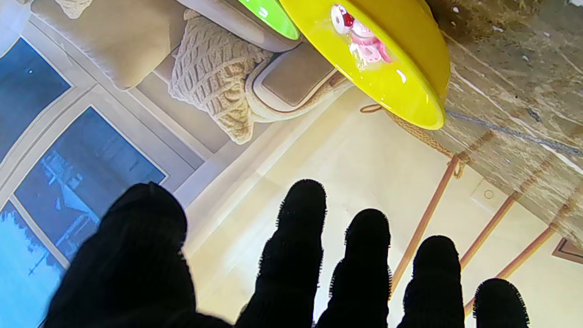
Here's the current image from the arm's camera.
Is the point at 104,205 at less than 40 centimeters from the camera? True or false?
false
How much distance separates the camera from the point at 237,232 (cm)? Answer in a sentence.
The point at 237,232 has a depth from the camera of 58.9 centimeters.
If I drew a straight line from the point at 463,29 to the point at 156,26, how long would it be (cm)? Answer in a sentence.
Going straight from the point at 463,29 to the point at 156,26 covers 65.4 centimeters.
What's the camera depth reading for the point at 156,26 (cm)? Answer in a sentence.
The point at 156,26 appears at a camera distance of 71.2 centimeters.
